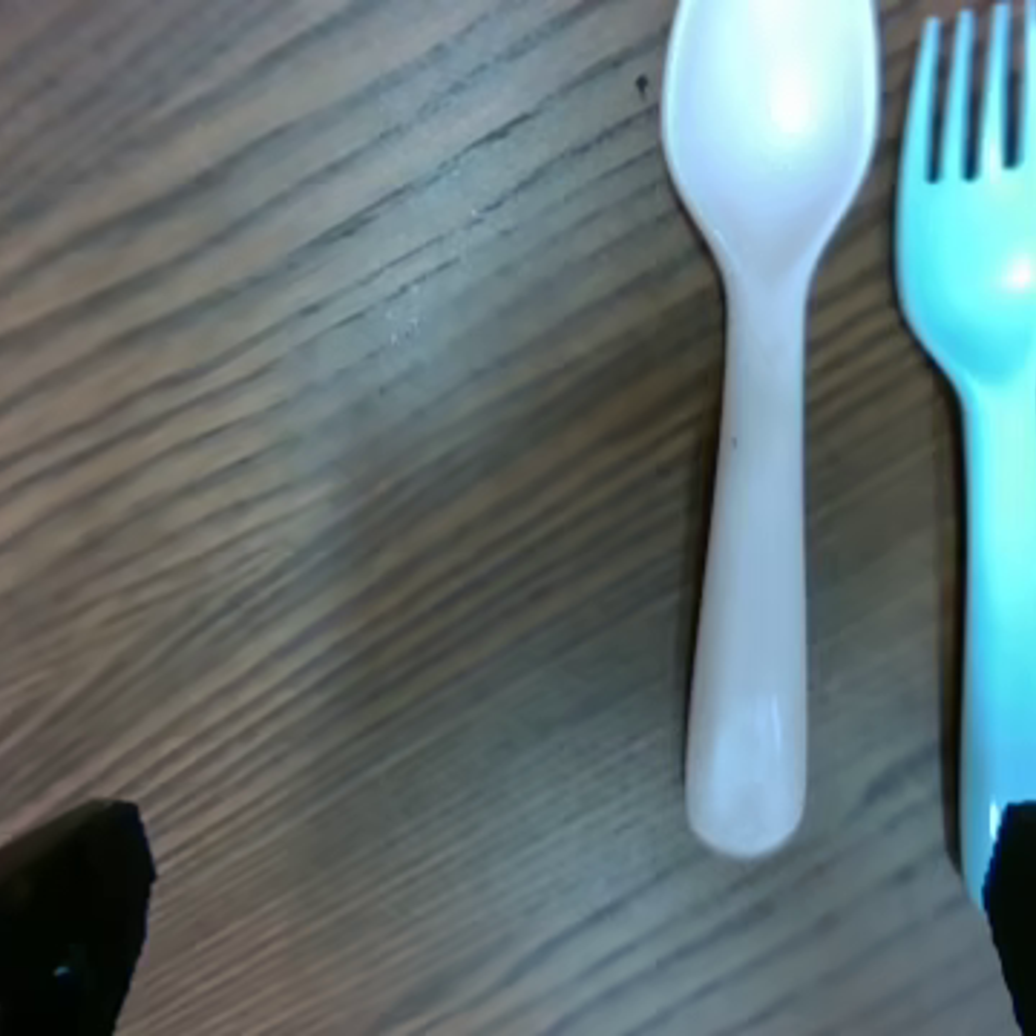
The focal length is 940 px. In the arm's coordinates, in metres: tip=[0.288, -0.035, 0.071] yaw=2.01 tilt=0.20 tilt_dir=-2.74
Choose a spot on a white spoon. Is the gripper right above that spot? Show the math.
White spoon: at (772, 58)
Spot straight below the gripper: (554, 607)
Error right in the picture ≈ 0.031 m
Error up in the picture ≈ 0.090 m
Picture right, in the arm's axes = (cos(yaw), sin(yaw)) = (cos(2.01), sin(2.01)) = (-0.425, 0.905)
Picture up, in the arm's axes = (-sin(yaw), cos(yaw)) = (-0.905, -0.425)
Move = error right · picture right + error up · picture up = 0.031 · (-0.425, 0.905) + 0.090 · (-0.905, -0.425) = (-0.095, -0.010) m
Target = tip + move = (0.288, -0.035) + (-0.095, -0.010) = (0.193, -0.045) m
Length of the move = √((-0.095)² + (-0.010)²) = 0.096 m
Lined up (within 0.02 m)? 0.096 ≥ 0.02, so no
